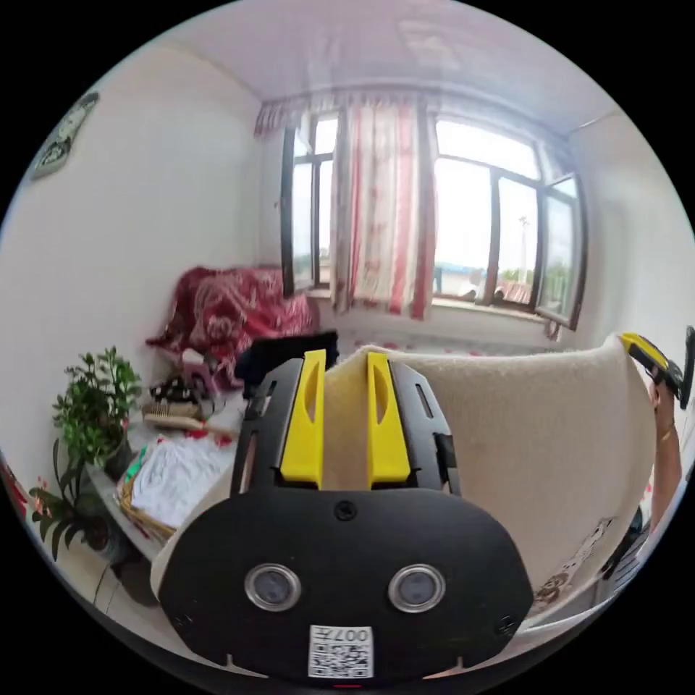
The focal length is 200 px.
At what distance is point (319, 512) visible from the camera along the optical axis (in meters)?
0.046
